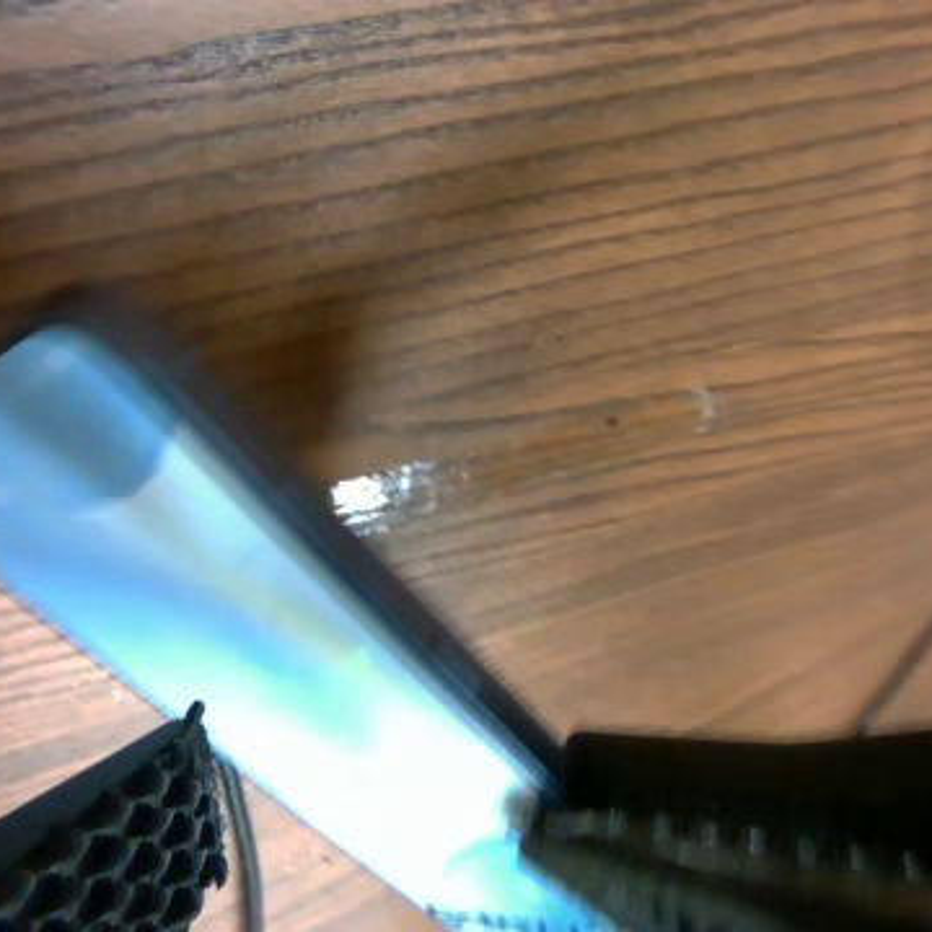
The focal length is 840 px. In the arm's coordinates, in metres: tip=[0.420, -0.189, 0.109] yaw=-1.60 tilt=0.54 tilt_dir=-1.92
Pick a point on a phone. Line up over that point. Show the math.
Phone: at (63, 454)
Spot straight below the gripper: (293, 349)
Offset right in the picture ≈ -0.042 m
Offset up in the picture ≈ 0.020 m (measured parallel to the ground, though from here the point appears below the landing spot)
Picture right, in the arm's axes = (cos(yaw), sin(yaw)) = (cos(-1.60), sin(-1.60)) = (-0.029, -1.000)
Picture up, in the arm's axes = (-sin(yaw), cos(yaw)) = (1.000, -0.029)
Move = offset right × picture right + offset up × picture up = -0.042 × (-0.029, -1.000) + 0.020 × (1.000, -0.029) = (0.021, 0.041) m
New position = tip + move = (0.420, -0.189) + (0.021, 0.041) = (0.441, -0.148) m
Length of the move = √(0.021² + 0.041²) = 0.046 m
Lined up to begin with (within 0.02 m)? 0.046 ≥ 0.02, so no
